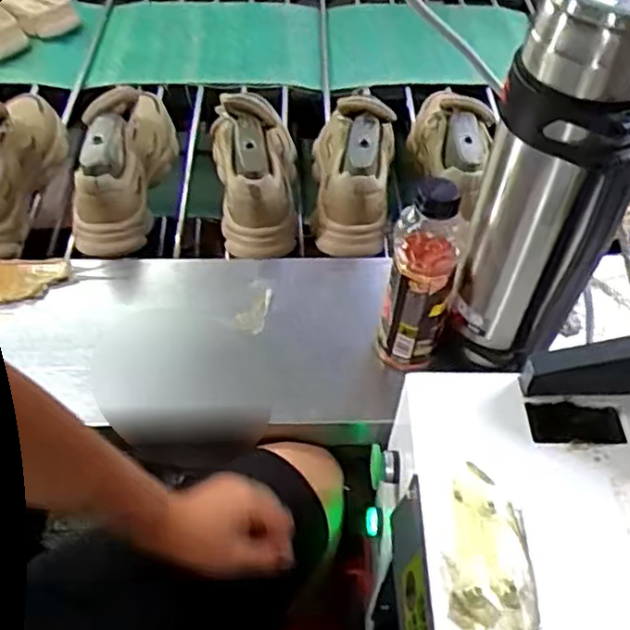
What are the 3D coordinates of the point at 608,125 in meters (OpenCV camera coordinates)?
(0.212, -0.137, 0.484)

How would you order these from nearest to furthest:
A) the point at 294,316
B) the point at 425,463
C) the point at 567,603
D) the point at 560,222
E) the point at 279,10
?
the point at 567,603
the point at 425,463
the point at 560,222
the point at 294,316
the point at 279,10

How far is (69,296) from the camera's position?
2.574 feet

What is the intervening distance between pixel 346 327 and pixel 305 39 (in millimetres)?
589

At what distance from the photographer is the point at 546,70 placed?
0.512 m

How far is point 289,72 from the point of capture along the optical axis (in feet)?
3.548

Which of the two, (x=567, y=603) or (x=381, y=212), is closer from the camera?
(x=567, y=603)

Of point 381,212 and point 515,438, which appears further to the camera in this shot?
point 381,212

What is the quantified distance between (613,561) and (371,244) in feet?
1.581

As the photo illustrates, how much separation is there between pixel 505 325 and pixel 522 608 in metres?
0.306

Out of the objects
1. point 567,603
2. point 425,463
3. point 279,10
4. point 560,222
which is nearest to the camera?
point 567,603

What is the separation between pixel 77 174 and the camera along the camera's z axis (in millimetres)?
804

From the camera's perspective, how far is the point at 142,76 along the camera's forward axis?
3.659ft

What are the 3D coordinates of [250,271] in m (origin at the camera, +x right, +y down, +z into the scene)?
(-0.078, -0.052, 0.815)

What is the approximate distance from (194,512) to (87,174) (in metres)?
0.433

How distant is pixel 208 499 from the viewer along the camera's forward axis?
1.907ft

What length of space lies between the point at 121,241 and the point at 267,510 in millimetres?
436

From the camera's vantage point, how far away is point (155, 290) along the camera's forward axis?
795mm

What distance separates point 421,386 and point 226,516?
198 mm

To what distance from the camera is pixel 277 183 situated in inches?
31.65

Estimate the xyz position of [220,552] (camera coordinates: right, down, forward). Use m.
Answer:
(-0.078, 0.196, 0.554)

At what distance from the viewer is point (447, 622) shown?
44.4cm

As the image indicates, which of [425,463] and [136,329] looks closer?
[425,463]
